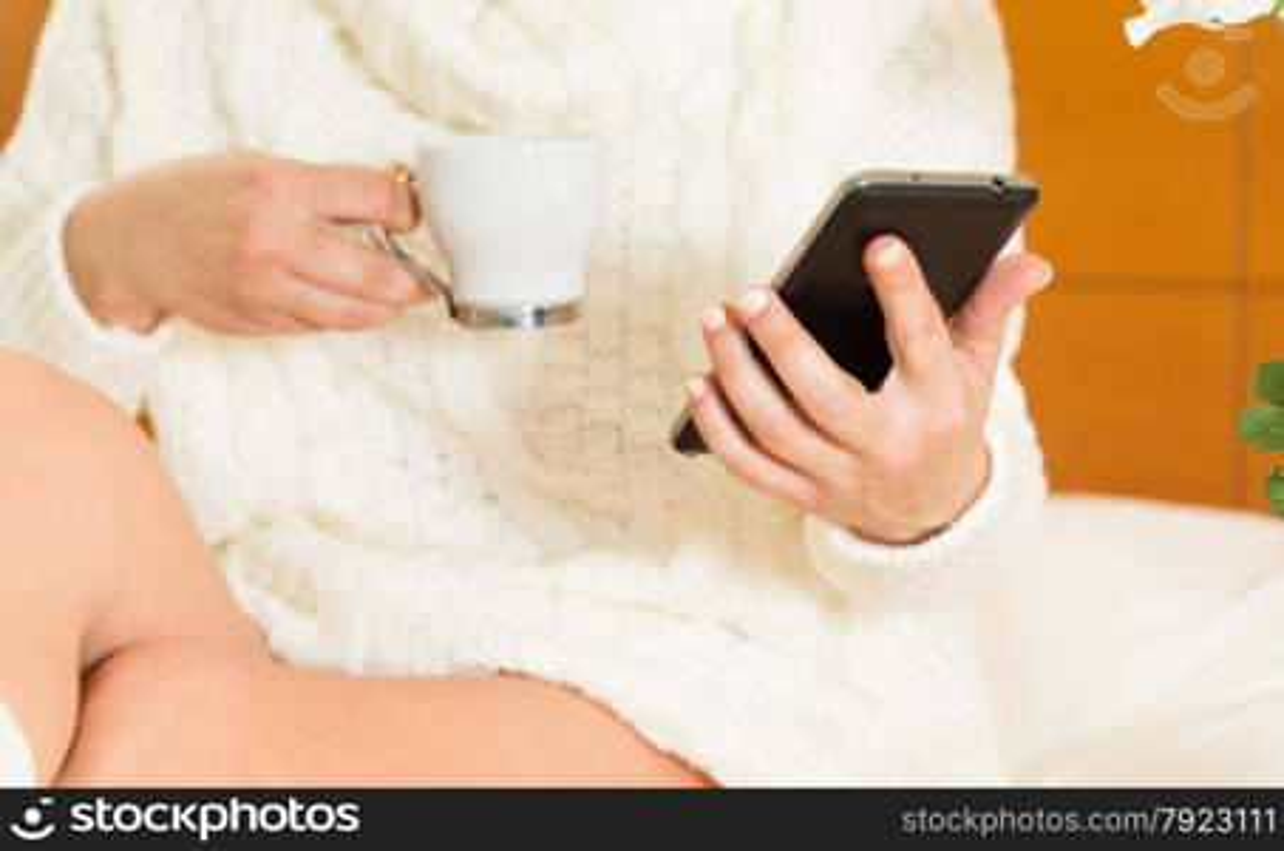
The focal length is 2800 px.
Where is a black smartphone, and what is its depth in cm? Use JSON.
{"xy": [914, 217], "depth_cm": 93.0}
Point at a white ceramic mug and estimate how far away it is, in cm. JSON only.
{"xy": [508, 225], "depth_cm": 100.2}
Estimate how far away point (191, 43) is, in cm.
122.9
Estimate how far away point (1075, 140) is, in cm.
144.7
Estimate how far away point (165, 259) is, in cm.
113.2
